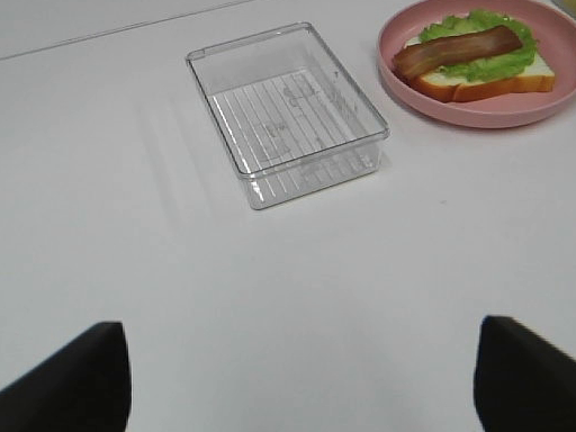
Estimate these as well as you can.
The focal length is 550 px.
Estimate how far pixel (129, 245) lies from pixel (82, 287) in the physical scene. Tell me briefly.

Somewhere around 49 mm.

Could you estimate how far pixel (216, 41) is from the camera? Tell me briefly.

651 mm from the camera.

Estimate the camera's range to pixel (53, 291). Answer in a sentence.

I'd say 436 mm.

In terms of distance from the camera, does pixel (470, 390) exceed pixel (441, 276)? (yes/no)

No.

